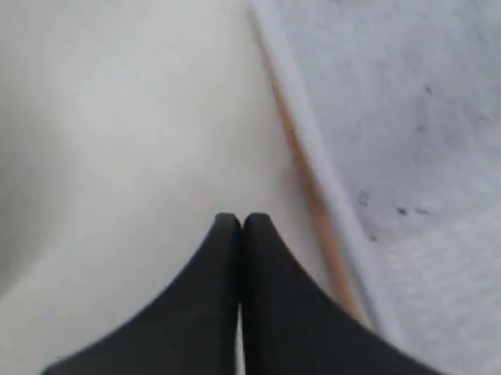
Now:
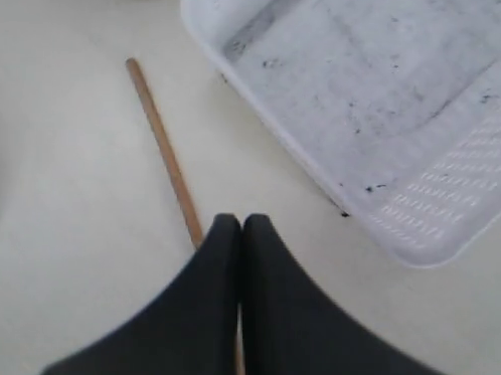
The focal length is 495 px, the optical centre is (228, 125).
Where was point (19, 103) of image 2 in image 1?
[78, 69]
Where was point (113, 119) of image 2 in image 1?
[213, 95]
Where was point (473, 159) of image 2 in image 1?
out of view
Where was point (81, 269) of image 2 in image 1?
hidden
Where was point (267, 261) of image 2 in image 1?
on the gripper
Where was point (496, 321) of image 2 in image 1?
out of view
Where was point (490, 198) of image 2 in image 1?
out of view
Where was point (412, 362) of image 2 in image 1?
on the gripper
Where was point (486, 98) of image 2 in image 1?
out of view
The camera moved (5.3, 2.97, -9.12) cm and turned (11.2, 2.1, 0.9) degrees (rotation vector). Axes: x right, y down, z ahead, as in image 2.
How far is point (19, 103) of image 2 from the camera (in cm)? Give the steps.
In image 1: (78, 69)
Lens distortion: small
Without the rotation = (78, 69) rotated by (-11.2, -2.1, -0.9) degrees = (58, 169)
Shift in y = 169 - 103 = 66 px
Pixels from centre = 169 - 125 = 44 px
Depth = (focal length * move down - pixels from centre * move ahead) / shift = (495 * 2.97 - 44 * (-9.12)) / 66 = (1470.15 - (-401.28)) / 66 = 1871.43 / 66 = 28.4 cm
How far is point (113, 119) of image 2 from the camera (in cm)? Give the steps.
In image 1: (213, 95)
Lens distortion: small
Without the rotation = (213, 95) rotated by (-11.2, -2.1, -0.9) degrees = (195, 193)
Shift in x = 195 - 113 = 82 px
Pixels from centre = 195 - 228 = -33 px
Depth = (focal length * move right - pixels from centre * move ahead) / shift = (495 * 5.3 - (-33) * (-9.12)) / 82 = (2623.5 - 300.96) / 82 = 2322.54 / 82 = 28.3 cm
